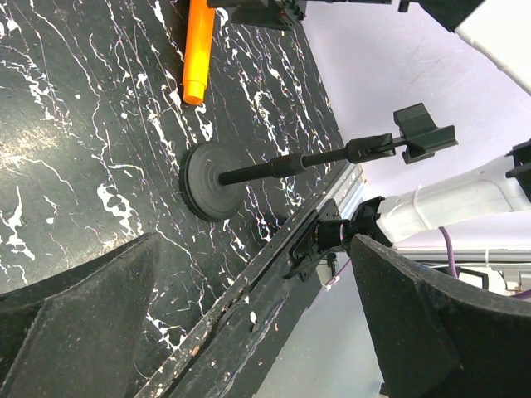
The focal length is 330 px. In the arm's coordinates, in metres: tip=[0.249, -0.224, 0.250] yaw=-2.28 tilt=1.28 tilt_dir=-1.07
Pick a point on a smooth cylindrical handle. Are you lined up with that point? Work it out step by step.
Smooth cylindrical handle: at (202, 16)
Spot straight below the gripper: (61, 259)
Offset right in the image ≈ 0.108 m
Offset up in the image ≈ 0.315 m
Image right, in the arm's axes = (cos(yaw), sin(yaw)) = (cos(-2.28), sin(-2.28)) = (-0.651, -0.759)
Image up, in the arm's axes = (-sin(yaw), cos(yaw)) = (0.759, -0.651)
Move = offset right × image right + offset up × image up = 0.108 × (-0.651, -0.759) + 0.315 × (0.759, -0.651) = (0.169, -0.287) m
Goal = tip + move = (0.249, -0.224) + (0.169, -0.287) = (0.418, -0.511) m
Distance to move = √(0.169² + (-0.287)²) = 0.333 m
Lined up (within 0.02 m)? 0.333 ≥ 0.02, so no
